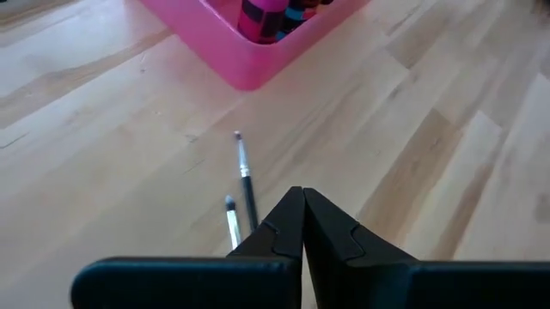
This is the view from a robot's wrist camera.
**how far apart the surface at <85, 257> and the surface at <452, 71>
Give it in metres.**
About 0.396 m.

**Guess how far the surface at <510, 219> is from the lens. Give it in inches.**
About 10.5 in from the camera.

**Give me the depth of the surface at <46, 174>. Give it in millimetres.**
It's 180 mm away.

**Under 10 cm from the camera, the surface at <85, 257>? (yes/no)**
no

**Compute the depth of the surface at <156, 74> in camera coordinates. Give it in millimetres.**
I'd say 226 mm.

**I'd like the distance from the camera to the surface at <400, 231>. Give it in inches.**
I'd estimate 9.1 in.

